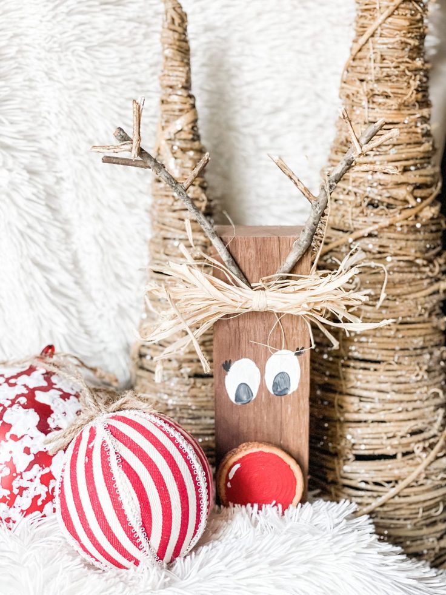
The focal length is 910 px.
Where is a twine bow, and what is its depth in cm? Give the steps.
Position in the image: (237, 299)
Opposite edges: (149, 306), (384, 292)
Span in pixels = √((384 - 149)² + (306 - 292)²) = 235 px
True span ≈ 14.2 cm
Depth = focal length × true span / span in pixels = 910 × 14.2 / 235 = 55.0 cm
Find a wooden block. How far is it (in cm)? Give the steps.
Position in the image: (259, 358)
Opposite edges: (257, 227), (305, 493)
Span in pixels = √((305 - 257)² + (493 - 227)²) = 270 px
True span ≈ 16.9 cm
Depth = focal length × true span / span in pixels = 910 × 16.9 / 270 = 57.0 cm
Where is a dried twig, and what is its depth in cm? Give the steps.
Position in the image: (328, 190)
Opposite edges: (279, 275), (380, 119)
Span in pixels = √((380 - 279)² + (275 - 119)²) = 186 px
True span ≈ 10.8 cm
Depth = focal length × true span / span in pixels = 910 × 10.8 / 186 = 52.8 cm
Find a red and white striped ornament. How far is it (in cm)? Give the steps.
Position in the image: (134, 490)
Opposite edges: (106, 568), (159, 416)
Span in pixels = √((159 - 106)² + (568 - 416)²) = 161 px
True span ≈ 8.9 cm
Depth = focal length × true span / span in pixels = 910 × 8.9 / 161 = 50.3 cm
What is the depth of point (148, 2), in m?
0.68
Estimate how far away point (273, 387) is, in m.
0.57
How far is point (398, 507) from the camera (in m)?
0.63
